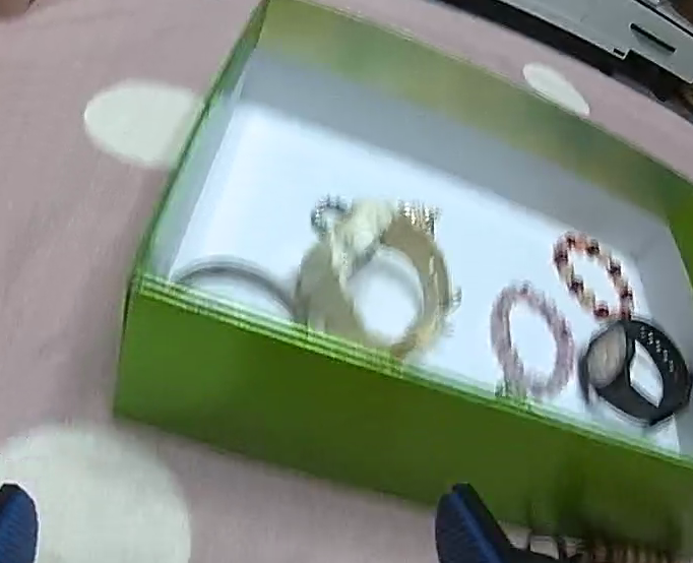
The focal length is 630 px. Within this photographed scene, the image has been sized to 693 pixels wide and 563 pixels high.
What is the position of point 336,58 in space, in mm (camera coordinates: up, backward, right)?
(114, -306, -2)

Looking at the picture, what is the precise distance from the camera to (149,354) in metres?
0.162

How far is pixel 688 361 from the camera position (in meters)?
0.305

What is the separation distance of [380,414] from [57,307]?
124 mm

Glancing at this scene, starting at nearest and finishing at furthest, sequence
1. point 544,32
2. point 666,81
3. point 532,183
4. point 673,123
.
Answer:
point 532,183
point 673,123
point 544,32
point 666,81

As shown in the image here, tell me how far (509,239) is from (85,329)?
22.9 cm

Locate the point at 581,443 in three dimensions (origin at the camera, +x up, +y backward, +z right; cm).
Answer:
(-4.6, -17.3, 7.1)

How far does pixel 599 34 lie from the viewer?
1934mm

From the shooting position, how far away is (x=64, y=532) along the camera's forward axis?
162mm

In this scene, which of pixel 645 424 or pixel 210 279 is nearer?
pixel 210 279

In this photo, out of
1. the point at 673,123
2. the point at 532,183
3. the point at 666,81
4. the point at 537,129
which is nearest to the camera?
the point at 537,129

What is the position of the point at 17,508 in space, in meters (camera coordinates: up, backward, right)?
(-0.039, -0.092, -0.056)

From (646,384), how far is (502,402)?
193 millimetres

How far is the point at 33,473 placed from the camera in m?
0.170

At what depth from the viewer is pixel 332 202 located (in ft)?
0.988

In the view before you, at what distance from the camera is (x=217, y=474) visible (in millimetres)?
195

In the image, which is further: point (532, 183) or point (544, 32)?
point (544, 32)

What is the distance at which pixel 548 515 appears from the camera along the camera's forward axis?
0.212 meters

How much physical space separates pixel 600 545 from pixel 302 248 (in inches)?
7.13

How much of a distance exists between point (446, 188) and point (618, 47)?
203.4 cm

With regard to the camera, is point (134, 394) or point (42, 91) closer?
point (134, 394)

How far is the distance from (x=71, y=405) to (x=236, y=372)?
0.225 ft

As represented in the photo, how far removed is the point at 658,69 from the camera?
2.142m
